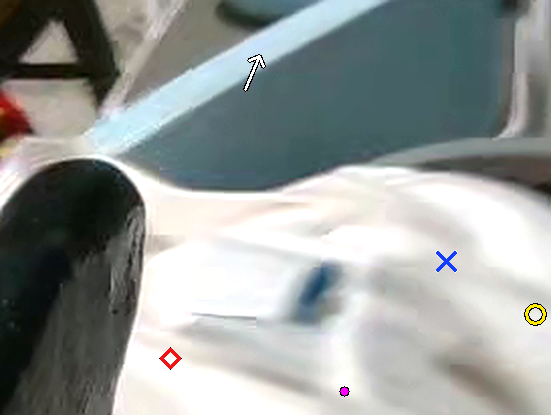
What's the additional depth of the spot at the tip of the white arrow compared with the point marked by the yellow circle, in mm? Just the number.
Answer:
210
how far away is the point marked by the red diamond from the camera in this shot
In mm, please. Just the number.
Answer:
189
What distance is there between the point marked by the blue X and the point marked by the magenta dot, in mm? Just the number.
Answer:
48
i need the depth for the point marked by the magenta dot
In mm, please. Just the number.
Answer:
172
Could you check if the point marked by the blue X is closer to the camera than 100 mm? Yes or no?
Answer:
no
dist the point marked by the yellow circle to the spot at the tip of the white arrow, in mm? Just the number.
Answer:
242
